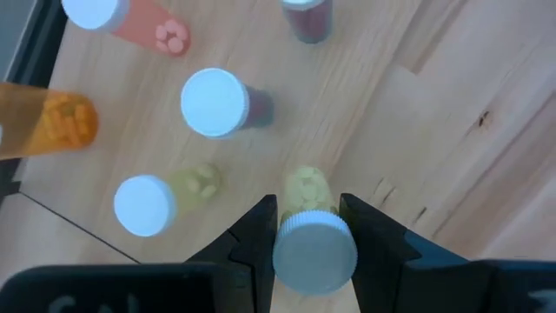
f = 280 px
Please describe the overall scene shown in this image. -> A dark gripper at the bottom of the view holds a translucent yellowish-green bottle with a white cap between its fingers. Several other translucent bottles in orange, pinkish, dark reddish and yellowish-green tones are spread across a light wood-grain surface, mostly on the left and toward the top. Pill-like pieces are visible inside some of them.
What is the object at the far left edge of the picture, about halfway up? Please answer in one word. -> Bottle
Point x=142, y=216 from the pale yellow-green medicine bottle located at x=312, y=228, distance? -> Best guess: 3.1 inches.
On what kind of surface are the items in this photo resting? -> They are resting on a light wood-grain surface.
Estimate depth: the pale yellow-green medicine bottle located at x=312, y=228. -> 3.2 inches from the camera.
